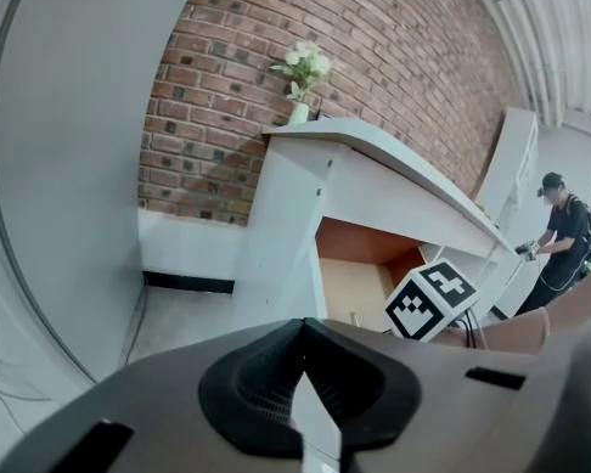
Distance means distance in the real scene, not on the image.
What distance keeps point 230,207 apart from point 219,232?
111 millimetres

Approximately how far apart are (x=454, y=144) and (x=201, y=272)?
164.8 centimetres

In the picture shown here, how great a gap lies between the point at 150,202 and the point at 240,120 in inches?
17.55

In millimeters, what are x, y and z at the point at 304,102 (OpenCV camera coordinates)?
(29, -485, 576)

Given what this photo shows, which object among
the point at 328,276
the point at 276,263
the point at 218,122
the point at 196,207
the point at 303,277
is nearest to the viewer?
the point at 303,277

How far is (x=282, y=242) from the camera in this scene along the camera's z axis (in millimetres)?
279

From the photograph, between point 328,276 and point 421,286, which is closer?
point 421,286

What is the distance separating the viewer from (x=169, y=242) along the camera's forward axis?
0.660 m

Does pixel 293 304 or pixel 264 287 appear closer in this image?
pixel 293 304

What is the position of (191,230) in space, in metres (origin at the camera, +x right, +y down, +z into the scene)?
(-0.406, -0.023, 0.667)

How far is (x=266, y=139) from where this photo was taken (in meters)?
0.611

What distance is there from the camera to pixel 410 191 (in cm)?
21.1

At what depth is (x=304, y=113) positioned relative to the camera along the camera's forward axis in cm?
53.5

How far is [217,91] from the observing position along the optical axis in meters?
0.482

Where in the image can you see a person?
(559,237)

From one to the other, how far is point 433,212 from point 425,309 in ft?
0.585

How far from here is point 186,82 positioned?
43.4cm

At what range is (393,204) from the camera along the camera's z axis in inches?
8.56
